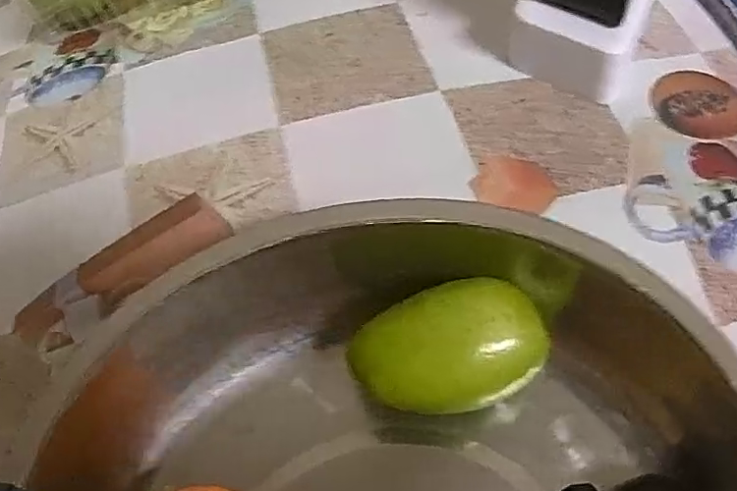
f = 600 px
Input: What's the end-to-end length of the big green fruit, in millimetres? Tell me briefly. (Use "None" if it's out of view.)
Output: Roughly 52 millimetres.
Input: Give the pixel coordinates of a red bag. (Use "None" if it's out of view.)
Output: None
